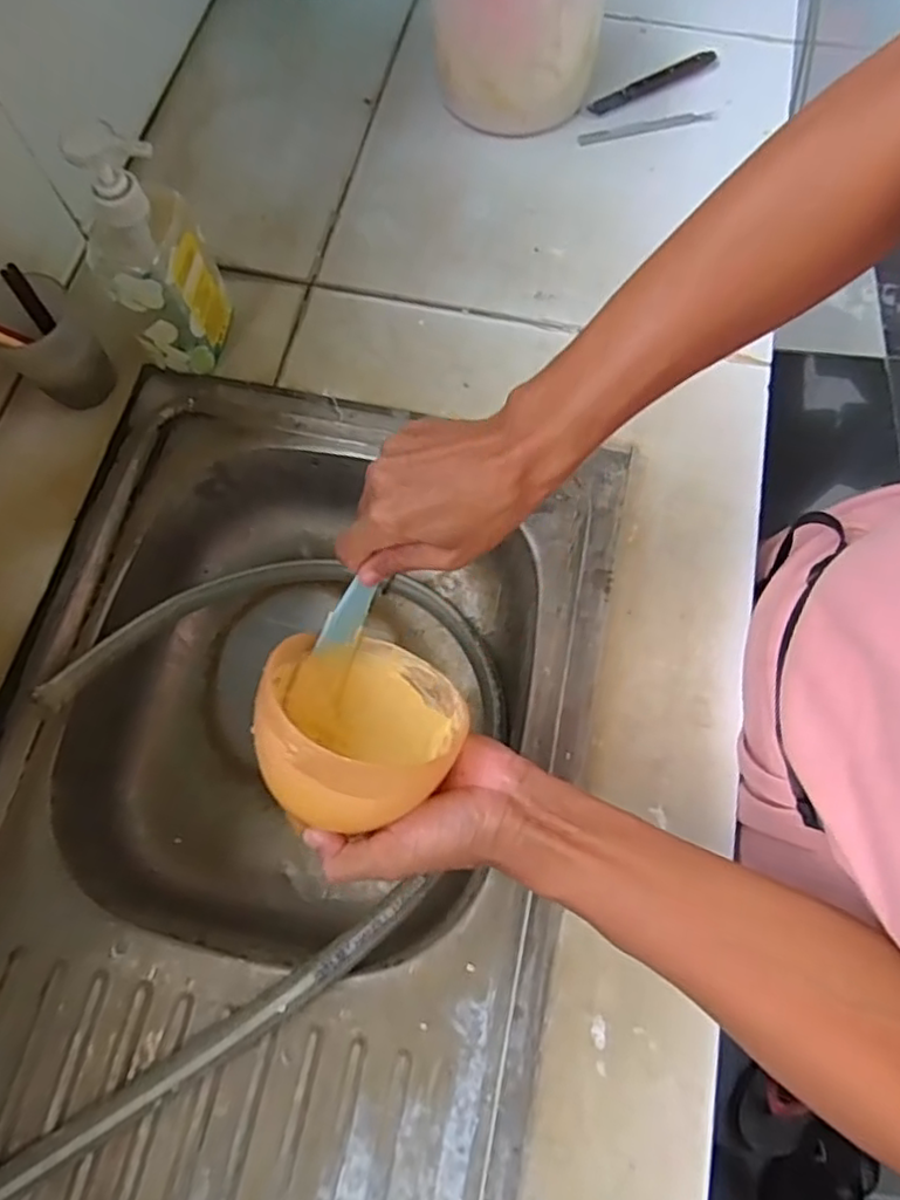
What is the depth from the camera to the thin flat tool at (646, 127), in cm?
69.9
